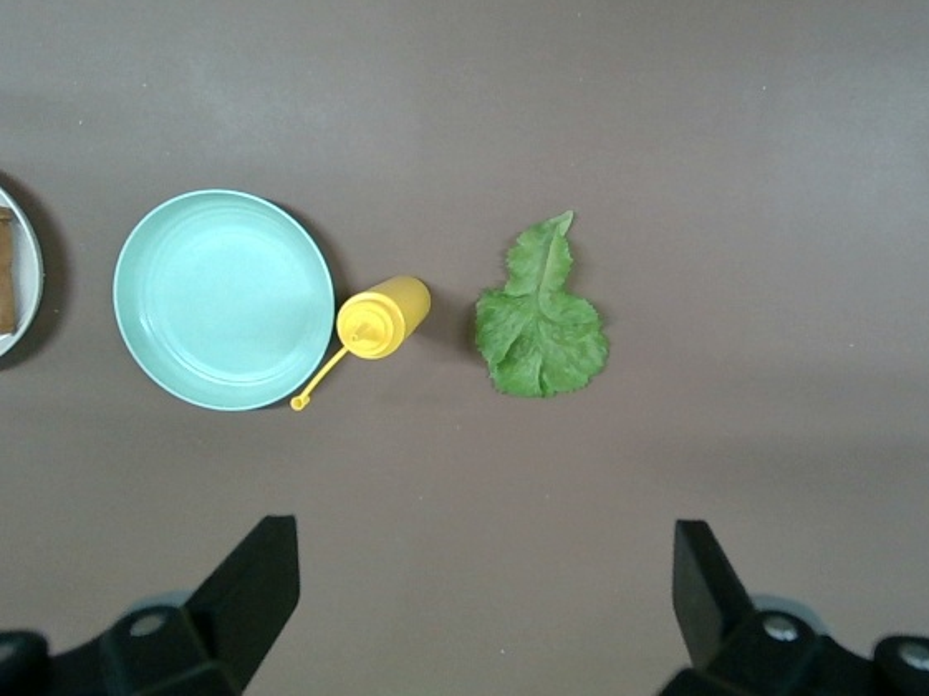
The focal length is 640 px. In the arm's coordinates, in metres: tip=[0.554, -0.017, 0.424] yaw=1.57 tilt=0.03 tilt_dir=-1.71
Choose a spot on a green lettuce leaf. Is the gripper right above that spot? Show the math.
Green lettuce leaf: at (542, 323)
Going straight down, the gripper lands at: (530, 316)
Error right in the image ≈ 0.011 m
Error up in the image ≈ -0.007 m
Image right, in the arm's axes = (cos(yaw), sin(yaw)) = (cos(1.57), sin(1.57)) = (0.001, 1.000)
Image up, in the arm's axes = (-sin(yaw), cos(yaw)) = (-1.000, 0.001)
Move = error right × image right + error up × image up = 0.011 × (0.001, 1.000) + (-0.007) × (-1.000, 0.001) = (0.007, 0.011) m
Target = tip + move = (0.554, -0.017) + (0.007, 0.011) = (0.561, -0.006) m
Distance to move = √(0.007² + 0.011²) = 0.013 m
Lined up (within 0.02 m)? 0.013 < 0.02, so yes
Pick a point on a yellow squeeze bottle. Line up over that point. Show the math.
Yellow squeeze bottle: at (385, 317)
Going straight down, the gripper lands at: (530, 316)
Error right in the image ≈ -0.095 m
Error up in the image ≈ 0.019 m
Image right, in the arm's axes = (cos(yaw), sin(yaw)) = (cos(1.57), sin(1.57)) = (0.001, 1.000)
Image up, in the arm's axes = (-sin(yaw), cos(yaw)) = (-1.000, 0.001)
Move = error right × image right + error up × image up = -0.095 × (0.001, 1.000) + 0.019 × (-1.000, 0.001) = (-0.019, -0.095) m
Target = tip + move = (0.554, -0.017) + (-0.019, -0.095) = (0.535, -0.112) m
Distance to move = √((-0.019)² + (-0.095)²) = 0.097 m
Already lined up (within 0.02 m)? 0.097 ≥ 0.02, so no
